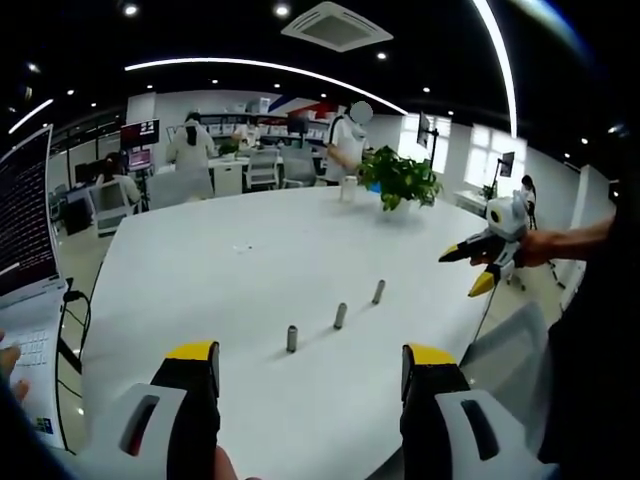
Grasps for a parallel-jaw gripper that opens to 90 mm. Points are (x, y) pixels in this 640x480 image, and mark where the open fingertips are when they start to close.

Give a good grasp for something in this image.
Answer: [[365, 290], [390, 295]]

